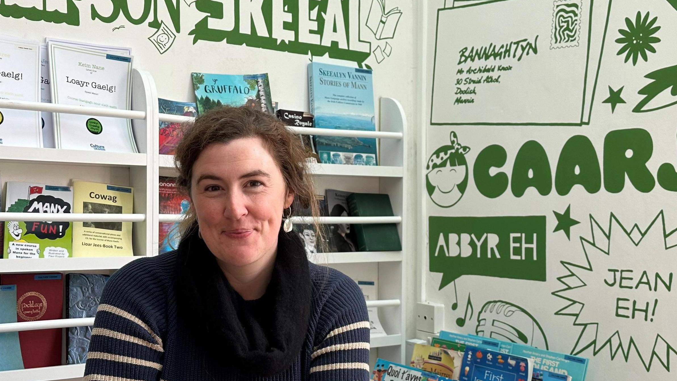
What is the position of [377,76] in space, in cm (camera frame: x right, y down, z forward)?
(14, -41, 289)

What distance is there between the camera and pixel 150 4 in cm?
246

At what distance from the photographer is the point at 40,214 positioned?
2113 mm

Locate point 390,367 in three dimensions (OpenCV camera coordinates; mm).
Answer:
(164, 560, 2487)

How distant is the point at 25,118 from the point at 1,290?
0.47m

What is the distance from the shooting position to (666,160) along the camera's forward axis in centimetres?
211

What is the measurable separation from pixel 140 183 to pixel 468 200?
42.9 inches

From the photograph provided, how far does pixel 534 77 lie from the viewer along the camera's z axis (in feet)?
8.13

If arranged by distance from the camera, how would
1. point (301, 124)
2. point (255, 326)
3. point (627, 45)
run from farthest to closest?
point (301, 124) > point (627, 45) > point (255, 326)

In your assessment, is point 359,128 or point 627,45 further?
point 359,128

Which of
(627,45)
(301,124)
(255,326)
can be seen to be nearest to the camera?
(255,326)

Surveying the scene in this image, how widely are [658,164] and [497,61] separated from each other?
0.68m

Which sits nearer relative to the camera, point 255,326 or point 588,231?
point 255,326

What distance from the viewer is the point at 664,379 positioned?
2.09m

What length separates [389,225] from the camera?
2.84m

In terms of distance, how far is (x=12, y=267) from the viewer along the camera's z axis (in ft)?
6.87

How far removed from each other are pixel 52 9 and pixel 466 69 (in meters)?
1.33

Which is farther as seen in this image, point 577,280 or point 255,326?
point 577,280

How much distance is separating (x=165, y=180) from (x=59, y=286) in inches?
17.3

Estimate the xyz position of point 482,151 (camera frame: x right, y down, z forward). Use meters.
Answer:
(0.49, -0.13, 2.66)

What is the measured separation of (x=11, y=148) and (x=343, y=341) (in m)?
1.10

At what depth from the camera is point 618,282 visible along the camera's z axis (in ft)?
7.28

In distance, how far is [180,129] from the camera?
2.45 metres
